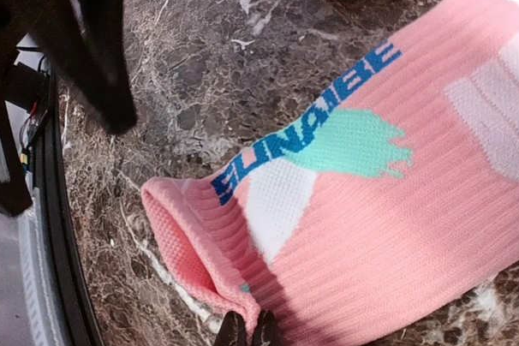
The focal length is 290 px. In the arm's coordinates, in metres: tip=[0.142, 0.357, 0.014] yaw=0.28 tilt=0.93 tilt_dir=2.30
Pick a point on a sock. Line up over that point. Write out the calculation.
Sock: at (357, 218)
Spot straight below the gripper: (260, 322)
Error right in the picture ≈ 0.039 m
Error up in the picture ≈ 0.032 m
Picture right, in the arm's axes = (cos(yaw), sin(yaw)) = (cos(0.28), sin(0.28)) = (0.961, 0.276)
Picture up, in the arm's axes = (-sin(yaw), cos(yaw)) = (-0.276, 0.961)
Move = error right · picture right + error up · picture up = 0.039 · (0.961, 0.276) + 0.032 · (-0.276, 0.961) = (0.029, 0.042) m
Target = tip + move = (0.142, 0.357) + (0.029, 0.042) = (0.171, 0.399) m
Distance to move = √(0.029² + 0.042²) = 0.051 m
Lined up before moving (within 0.02 m)? 0.051 ≥ 0.02, so no
